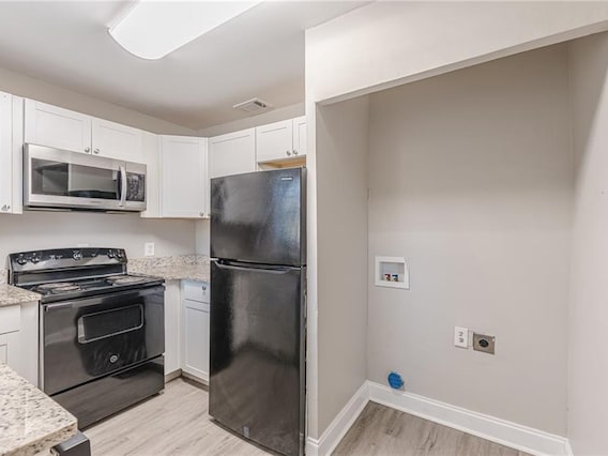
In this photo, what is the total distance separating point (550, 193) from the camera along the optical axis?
1.66m

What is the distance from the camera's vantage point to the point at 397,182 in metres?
2.17

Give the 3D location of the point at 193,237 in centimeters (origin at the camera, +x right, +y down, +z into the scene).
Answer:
(-120, 10, 340)

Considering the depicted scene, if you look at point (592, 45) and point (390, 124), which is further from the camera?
point (390, 124)

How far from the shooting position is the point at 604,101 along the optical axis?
3.65 ft

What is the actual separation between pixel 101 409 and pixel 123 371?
24cm

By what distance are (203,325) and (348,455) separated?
1.36m

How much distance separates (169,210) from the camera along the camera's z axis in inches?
110

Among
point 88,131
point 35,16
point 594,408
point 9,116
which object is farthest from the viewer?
point 88,131

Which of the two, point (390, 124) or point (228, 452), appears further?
point (390, 124)

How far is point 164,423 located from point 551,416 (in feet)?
7.75

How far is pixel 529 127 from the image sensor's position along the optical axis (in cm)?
171

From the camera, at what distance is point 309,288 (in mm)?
1705

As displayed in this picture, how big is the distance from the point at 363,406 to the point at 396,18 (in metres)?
2.39

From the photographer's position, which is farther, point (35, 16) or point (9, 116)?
point (9, 116)

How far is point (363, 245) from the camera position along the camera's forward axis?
2.23m

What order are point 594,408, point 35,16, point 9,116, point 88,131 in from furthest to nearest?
point 88,131, point 9,116, point 35,16, point 594,408

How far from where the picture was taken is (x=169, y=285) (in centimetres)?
253

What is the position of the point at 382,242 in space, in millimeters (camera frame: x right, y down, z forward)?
(586, 107, 2232)

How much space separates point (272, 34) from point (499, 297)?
2.05 metres

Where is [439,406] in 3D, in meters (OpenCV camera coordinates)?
(0.91, 1.19, 1.99)

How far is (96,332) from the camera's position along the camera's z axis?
6.84 feet

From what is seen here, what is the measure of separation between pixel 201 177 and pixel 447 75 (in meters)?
2.19
